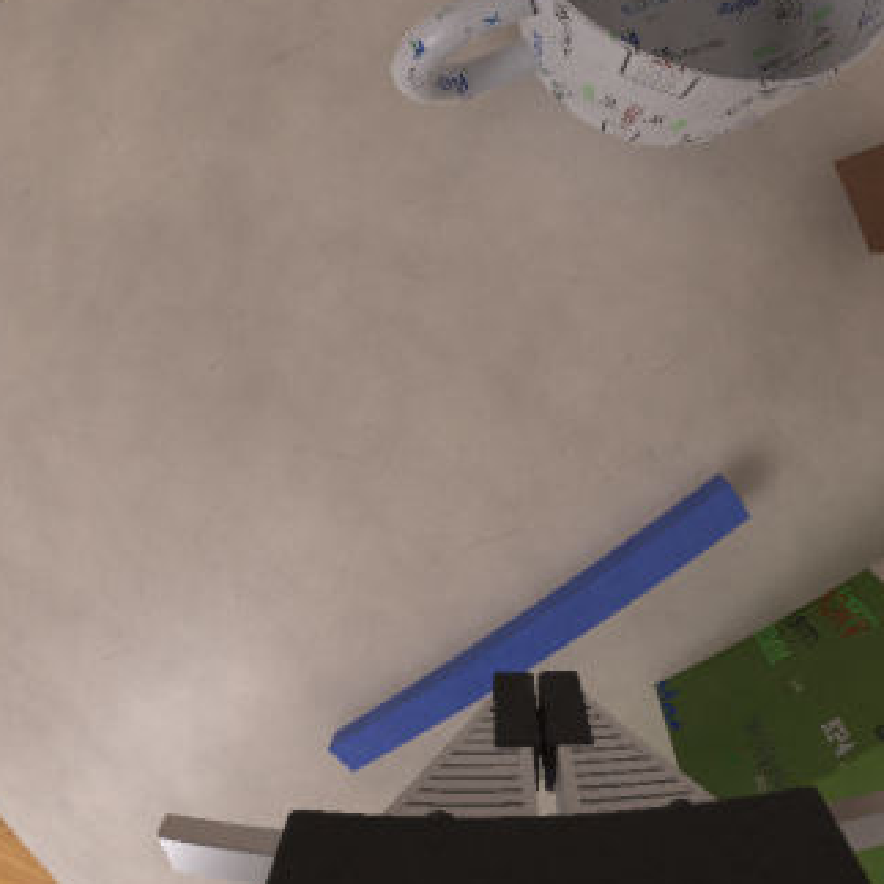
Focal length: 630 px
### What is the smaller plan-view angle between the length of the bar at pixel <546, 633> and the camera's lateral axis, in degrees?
roughly 40°

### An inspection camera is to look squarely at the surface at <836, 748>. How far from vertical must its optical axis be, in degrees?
roughly 89°

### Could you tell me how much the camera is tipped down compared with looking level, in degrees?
roughly 74°

